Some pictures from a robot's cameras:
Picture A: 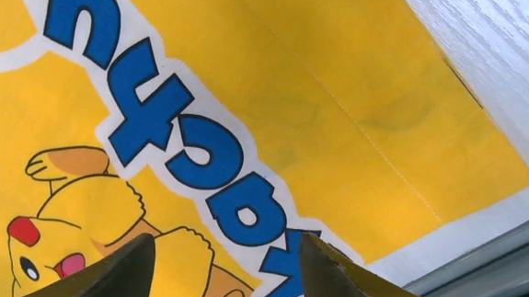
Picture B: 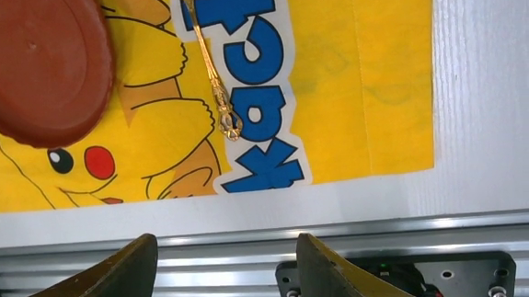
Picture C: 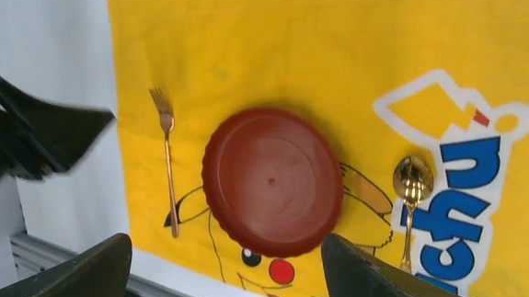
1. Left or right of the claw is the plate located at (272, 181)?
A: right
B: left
A
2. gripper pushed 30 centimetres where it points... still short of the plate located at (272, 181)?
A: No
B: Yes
A
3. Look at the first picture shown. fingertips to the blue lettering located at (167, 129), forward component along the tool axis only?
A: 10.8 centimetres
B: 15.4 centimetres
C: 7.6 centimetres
C
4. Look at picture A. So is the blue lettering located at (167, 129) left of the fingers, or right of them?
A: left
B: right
A
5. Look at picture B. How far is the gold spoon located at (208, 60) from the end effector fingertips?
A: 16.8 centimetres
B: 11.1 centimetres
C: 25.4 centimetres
A
